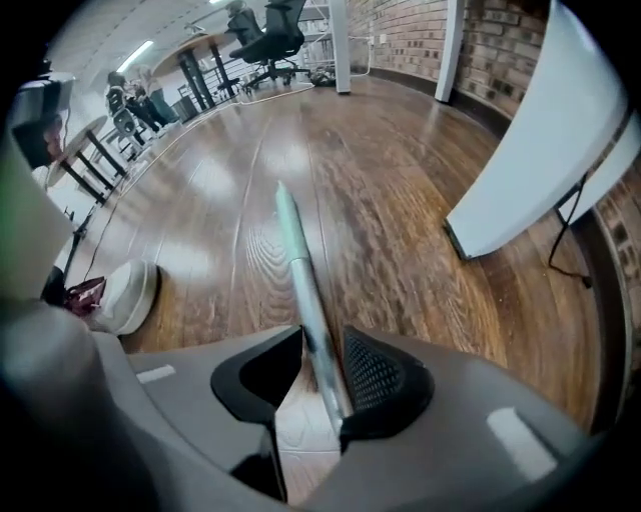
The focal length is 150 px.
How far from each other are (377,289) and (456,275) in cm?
8.3

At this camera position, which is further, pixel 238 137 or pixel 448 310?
pixel 238 137

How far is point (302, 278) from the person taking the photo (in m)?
0.131

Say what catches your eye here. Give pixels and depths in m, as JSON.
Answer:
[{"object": "handle", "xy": [296, 249], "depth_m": 0.144}]

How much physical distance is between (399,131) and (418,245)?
0.911 feet

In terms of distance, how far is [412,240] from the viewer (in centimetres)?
13.9

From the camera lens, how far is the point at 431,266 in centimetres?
12.5

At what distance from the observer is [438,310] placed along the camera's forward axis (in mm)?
107

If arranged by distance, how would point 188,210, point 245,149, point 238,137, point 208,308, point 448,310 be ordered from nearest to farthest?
point 448,310, point 208,308, point 188,210, point 245,149, point 238,137

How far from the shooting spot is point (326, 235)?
0.153 metres

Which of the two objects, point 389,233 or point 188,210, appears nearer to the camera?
point 389,233

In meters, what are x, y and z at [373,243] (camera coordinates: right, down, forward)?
(0.049, -0.008, 0.143)

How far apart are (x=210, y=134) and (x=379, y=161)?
613 millimetres

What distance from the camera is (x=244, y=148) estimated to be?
0.275 meters

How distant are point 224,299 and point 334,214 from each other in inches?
5.81

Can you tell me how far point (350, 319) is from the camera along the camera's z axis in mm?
115

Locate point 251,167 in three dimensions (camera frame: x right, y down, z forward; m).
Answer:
(-0.126, -0.149, 0.231)

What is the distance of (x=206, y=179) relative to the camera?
242 mm
